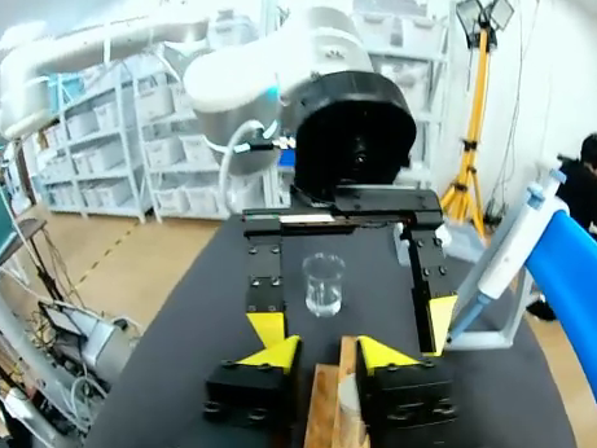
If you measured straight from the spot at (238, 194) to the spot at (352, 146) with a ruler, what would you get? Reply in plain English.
Straight line: 1.96 m.
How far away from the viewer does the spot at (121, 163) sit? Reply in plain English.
Maybe 2.44 m.
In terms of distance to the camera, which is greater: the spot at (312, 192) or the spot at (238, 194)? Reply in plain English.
The spot at (238, 194) lies farther out.
